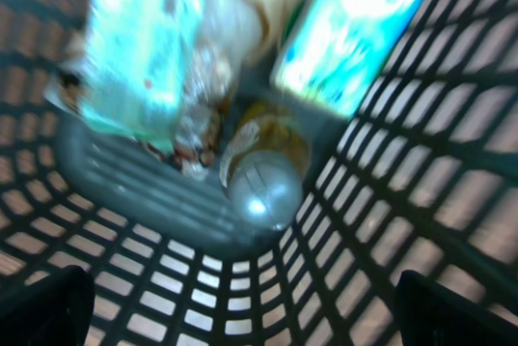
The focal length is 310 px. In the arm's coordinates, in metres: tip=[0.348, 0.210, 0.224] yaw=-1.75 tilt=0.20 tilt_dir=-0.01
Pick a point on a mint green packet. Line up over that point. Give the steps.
Mint green packet: at (141, 32)
Spot straight below the gripper: (245, 167)
Gap right in the picture ≈ -0.072 m
Gap up in the picture ≈ 0.093 m
Picture right, in the arm's axes = (cos(yaw), sin(yaw)) = (cos(-1.75), sin(-1.75)) = (-0.178, -0.984)
Picture up, in the arm's axes = (-sin(yaw), cos(yaw)) = (0.984, -0.178)
Move = gap right × picture right + gap up × picture up = -0.072 × (-0.178, -0.984) + 0.093 × (0.984, -0.178) = (0.104, 0.054) m
Goal = tip + move = (0.348, 0.210) + (0.104, 0.054) = (0.452, 0.264) m
Distance to move = √(0.104² + 0.054²) = 0.117 m
Lined up before the move (within 0.02 m)? 0.117 ≥ 0.02, so no
